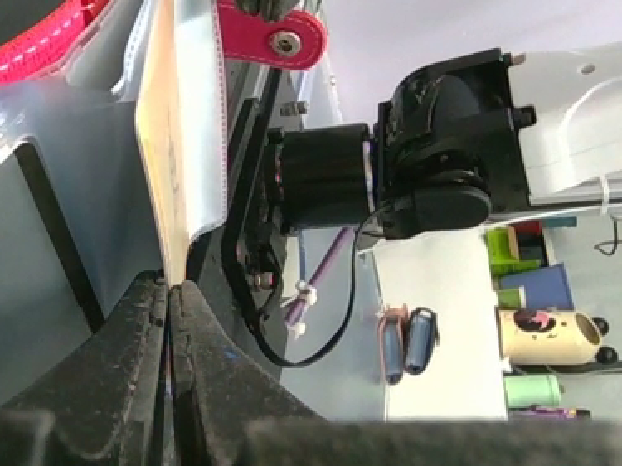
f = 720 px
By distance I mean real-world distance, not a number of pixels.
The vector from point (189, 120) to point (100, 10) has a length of 3 cm.
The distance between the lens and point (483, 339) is 286 cm.
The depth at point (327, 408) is 58 cm.
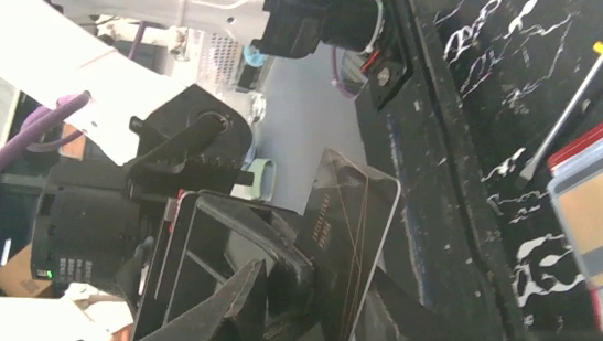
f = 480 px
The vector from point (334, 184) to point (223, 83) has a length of 103 cm.
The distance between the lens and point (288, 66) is 90 cm.
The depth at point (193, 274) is 20 cm.
